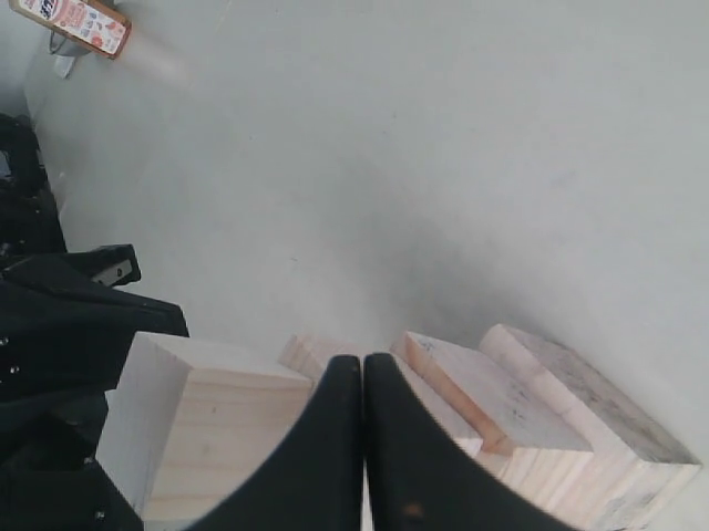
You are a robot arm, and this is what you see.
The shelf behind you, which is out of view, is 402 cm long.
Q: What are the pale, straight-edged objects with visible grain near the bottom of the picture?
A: Wooden blocks
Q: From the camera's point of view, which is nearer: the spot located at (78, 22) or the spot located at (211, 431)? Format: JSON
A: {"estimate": "spot located at (211, 431)"}
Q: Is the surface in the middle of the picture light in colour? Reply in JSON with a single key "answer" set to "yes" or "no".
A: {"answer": "yes"}
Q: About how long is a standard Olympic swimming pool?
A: A standard Olympic swimming pool is 50 metres long.
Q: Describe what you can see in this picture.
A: Several pale wooden blocks sit close together on a light grey surface, with black gripper parts at the left and bottom and an object with a printed label in the top left corner.
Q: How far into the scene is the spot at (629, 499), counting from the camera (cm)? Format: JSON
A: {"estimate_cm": 20.8}
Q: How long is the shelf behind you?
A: 402 cm
